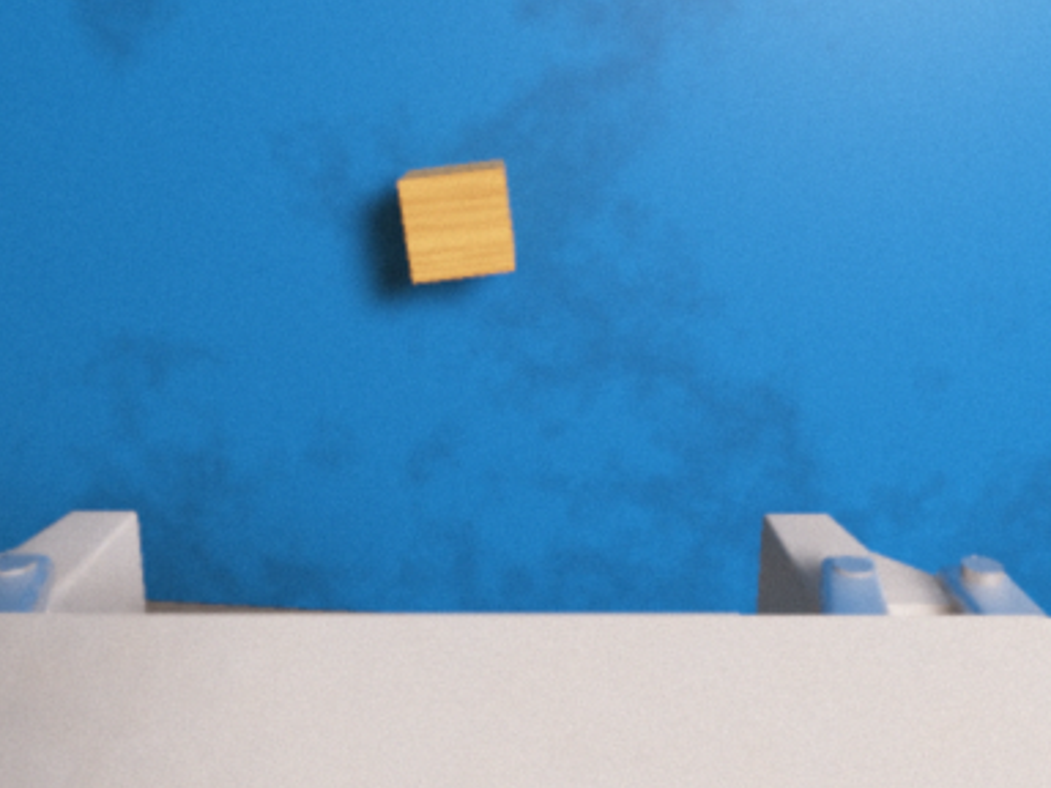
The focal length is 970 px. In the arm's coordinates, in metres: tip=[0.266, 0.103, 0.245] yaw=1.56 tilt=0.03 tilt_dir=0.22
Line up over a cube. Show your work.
Cube: at (458, 220)
Going straight down, the gripper lands at: (490, 284)
Offset right in the picture ≈ -0.008 m
Offset up in the picture ≈ 0.027 m
Picture right, in the arm's axes = (cos(yaw), sin(yaw)) = (cos(1.56), sin(1.56)) = (0.011, 1.000)
Picture up, in the arm's axes = (-sin(yaw), cos(yaw)) = (-1.000, 0.011)
Move = offset right * picture right + offset up * picture up = -0.008 * (0.011, 1.000) + 0.027 * (-1.000, 0.011) = (-0.027, -0.008) m
New position = tip + move = (0.266, 0.103) + (-0.027, -0.008) = (0.239, 0.095) m
Distance to move = sqrt((-0.027)^2 + (-0.008)^2) = 0.028 m
Lined up before moving (within 0.02 m)? 0.028 >= 0.02, so no
